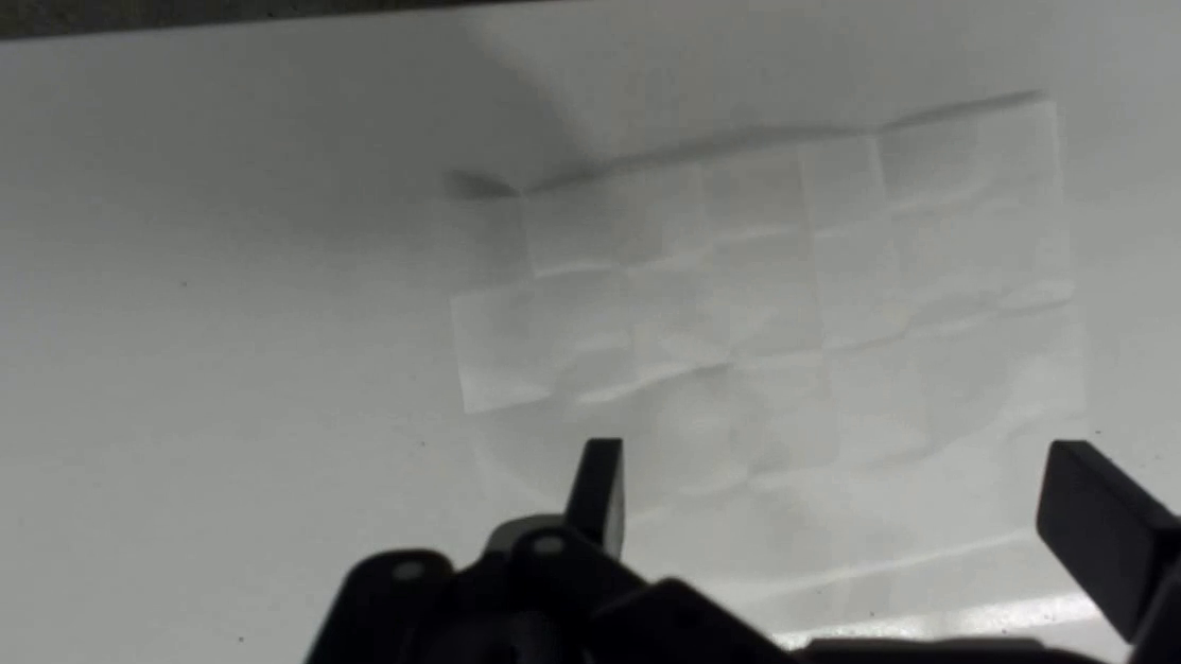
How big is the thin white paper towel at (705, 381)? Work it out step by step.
Real size ≈ 17.7 cm
Edge pixels: (468, 421), (1076, 319)
Size in pixels = sqrt((1076 - 468)^2 + (421 - 319)^2) = 616 px
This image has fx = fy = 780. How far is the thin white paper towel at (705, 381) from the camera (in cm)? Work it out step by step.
Depth = focal length * real size / size in pixels = 780 * 17.7 / 616 = 22.4 cm
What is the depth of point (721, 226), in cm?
21.6
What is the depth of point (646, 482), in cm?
22.5
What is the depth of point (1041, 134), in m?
0.219
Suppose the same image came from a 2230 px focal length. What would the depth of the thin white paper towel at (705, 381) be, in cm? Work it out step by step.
Depth = focal length * real size / size in pixels = 2230 * 17.7 / 616 = 64.1 cm
